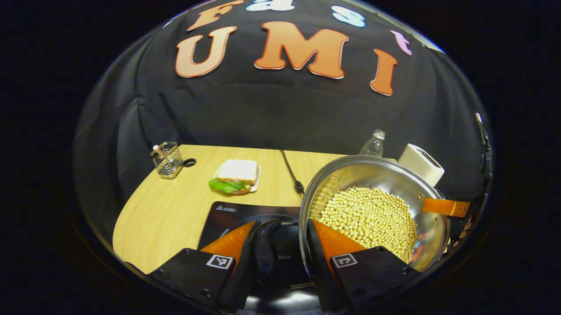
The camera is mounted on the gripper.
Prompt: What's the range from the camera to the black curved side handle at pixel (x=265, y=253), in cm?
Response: It's 8.7cm away.

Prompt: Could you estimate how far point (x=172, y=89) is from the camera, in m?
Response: About 0.361m from the camera.

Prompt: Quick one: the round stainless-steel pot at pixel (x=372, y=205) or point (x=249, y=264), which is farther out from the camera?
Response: Farther: the round stainless-steel pot at pixel (x=372, y=205)

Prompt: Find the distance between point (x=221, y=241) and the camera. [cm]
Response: It's roughly 8.7cm from the lens.

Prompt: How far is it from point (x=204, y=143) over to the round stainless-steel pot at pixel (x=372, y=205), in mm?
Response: Roughly 671mm.

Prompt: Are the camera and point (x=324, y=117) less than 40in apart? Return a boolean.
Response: True

